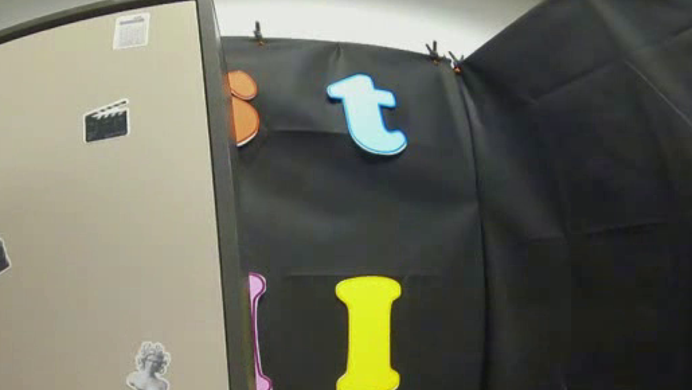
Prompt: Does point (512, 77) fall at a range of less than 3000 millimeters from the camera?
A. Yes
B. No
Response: A

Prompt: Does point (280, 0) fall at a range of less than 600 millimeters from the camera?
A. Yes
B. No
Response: B

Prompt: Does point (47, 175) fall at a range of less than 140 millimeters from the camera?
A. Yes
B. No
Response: B

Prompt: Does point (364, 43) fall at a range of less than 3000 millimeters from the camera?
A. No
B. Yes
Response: B

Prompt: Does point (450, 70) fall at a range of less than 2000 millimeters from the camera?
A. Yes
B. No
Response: A

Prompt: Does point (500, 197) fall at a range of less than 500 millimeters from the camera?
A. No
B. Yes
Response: A

